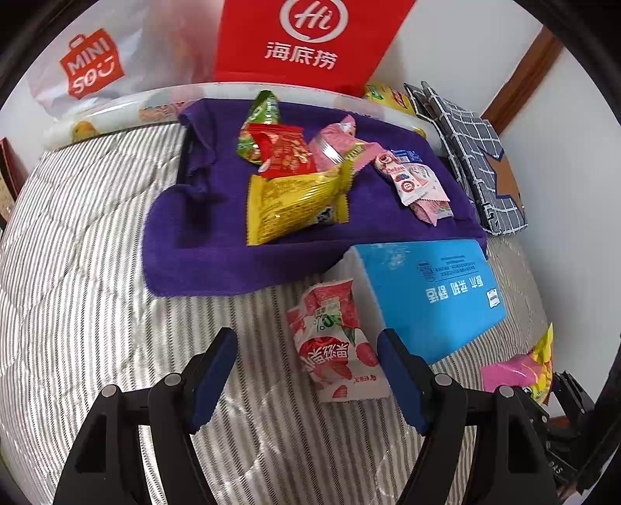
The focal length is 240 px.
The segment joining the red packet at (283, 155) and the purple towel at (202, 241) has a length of 0.09m.
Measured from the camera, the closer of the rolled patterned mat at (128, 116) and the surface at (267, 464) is the surface at (267, 464).
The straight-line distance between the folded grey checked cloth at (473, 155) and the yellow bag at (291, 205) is 0.33m.
